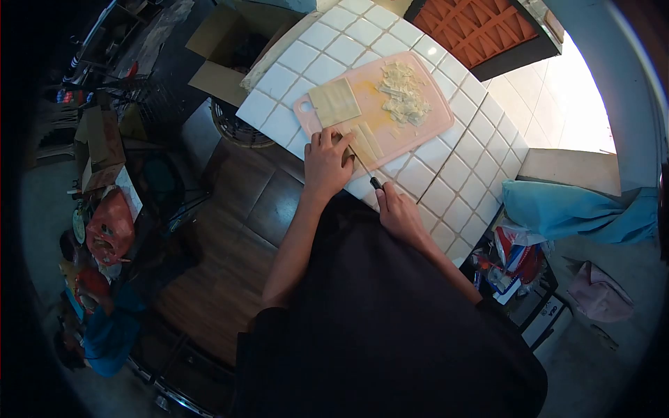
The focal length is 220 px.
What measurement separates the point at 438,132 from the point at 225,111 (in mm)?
960

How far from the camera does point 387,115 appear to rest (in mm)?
463

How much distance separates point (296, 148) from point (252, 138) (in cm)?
58.7

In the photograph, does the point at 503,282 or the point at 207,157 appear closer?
the point at 503,282

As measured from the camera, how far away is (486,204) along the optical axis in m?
0.54

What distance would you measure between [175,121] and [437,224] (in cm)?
203.4

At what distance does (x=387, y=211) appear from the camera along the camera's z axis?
417mm

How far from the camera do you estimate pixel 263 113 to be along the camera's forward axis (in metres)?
0.44

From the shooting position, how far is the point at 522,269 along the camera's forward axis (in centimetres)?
73.4

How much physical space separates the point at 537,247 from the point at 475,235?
54.5 centimetres

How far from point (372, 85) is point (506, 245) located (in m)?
0.65

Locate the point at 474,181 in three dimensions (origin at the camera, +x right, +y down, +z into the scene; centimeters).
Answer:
(35.0, -8.2, 51.9)

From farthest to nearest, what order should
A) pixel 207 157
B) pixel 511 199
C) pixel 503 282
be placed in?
1. pixel 207 157
2. pixel 503 282
3. pixel 511 199

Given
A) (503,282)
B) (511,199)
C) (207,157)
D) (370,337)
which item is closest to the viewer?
(370,337)

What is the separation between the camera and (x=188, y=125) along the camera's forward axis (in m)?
1.27

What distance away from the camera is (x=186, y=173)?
1371 mm

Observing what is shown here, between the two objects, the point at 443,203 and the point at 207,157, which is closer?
the point at 443,203

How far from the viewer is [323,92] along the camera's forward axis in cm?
43.9

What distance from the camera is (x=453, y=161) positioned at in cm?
50.4

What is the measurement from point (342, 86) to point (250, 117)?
0.756 ft

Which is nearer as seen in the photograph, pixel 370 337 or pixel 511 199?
pixel 370 337

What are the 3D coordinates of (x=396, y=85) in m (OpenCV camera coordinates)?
(0.114, -0.299, 0.440)

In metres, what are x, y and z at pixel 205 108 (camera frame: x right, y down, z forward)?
(-1.069, -0.761, 1.208)
